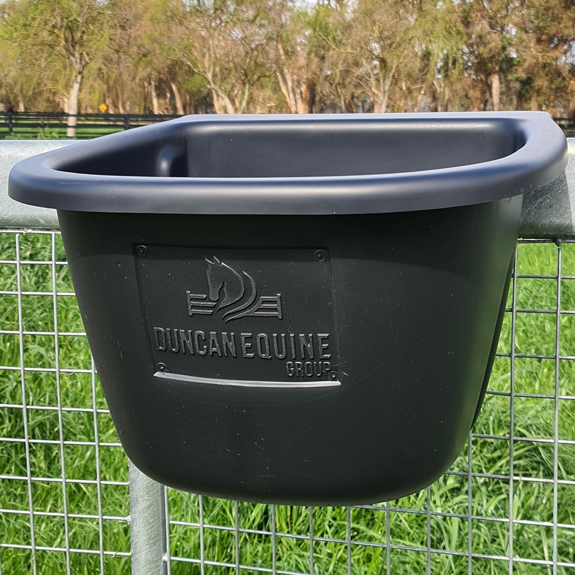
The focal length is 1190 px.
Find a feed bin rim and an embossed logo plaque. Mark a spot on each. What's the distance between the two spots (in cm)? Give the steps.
Feed bin rim: pixel (294, 192), depth ≈ 80.8 cm
Embossed logo plaque: pixel (239, 314), depth ≈ 87.0 cm
Offset across the image ≈ 9.3 cm
Depth offset = 87.0 - 80.8 = 6.2 cm
Total distance = √(offset across the image² + depth offset²) = √(9.3² + 6.2²) = 11.2 cm
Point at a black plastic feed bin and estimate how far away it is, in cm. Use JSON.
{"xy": [295, 289], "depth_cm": 86.3}
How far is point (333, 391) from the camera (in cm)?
89.2
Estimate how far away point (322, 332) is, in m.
0.874
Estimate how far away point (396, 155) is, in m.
1.128
